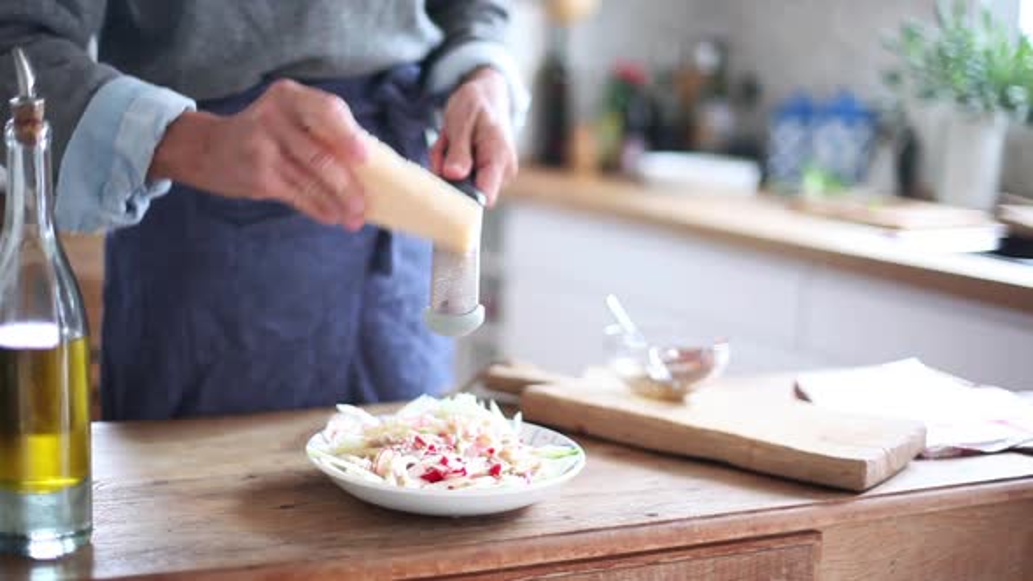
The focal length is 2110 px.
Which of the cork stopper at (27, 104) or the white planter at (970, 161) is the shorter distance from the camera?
cork stopper
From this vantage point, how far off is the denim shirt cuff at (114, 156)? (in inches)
70.2
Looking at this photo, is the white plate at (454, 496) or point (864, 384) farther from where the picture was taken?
point (864, 384)
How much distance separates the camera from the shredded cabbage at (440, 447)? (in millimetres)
1697
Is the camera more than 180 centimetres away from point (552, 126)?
Yes
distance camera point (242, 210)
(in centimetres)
215.7
